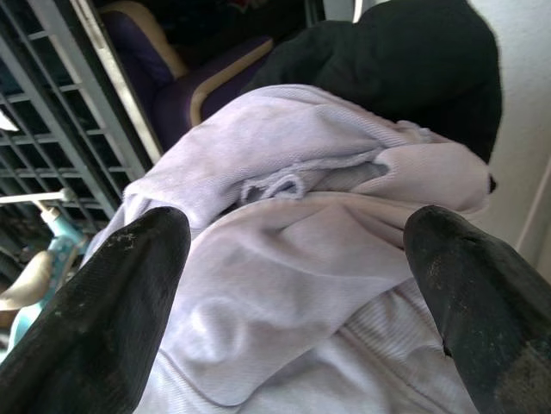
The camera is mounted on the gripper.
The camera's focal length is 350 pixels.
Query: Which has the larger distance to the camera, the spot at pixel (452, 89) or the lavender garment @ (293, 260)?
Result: The spot at pixel (452, 89) sits farther back.
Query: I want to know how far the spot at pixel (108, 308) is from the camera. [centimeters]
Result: Approximately 6.1 centimeters.
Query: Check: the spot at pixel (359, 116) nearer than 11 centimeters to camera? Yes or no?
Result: no
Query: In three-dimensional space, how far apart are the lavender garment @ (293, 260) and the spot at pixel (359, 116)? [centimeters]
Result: ~9.3 centimeters
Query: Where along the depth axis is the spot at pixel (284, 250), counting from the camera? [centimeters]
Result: Depth: 14.8 centimeters.
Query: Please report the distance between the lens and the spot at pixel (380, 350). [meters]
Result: About 0.139 meters.
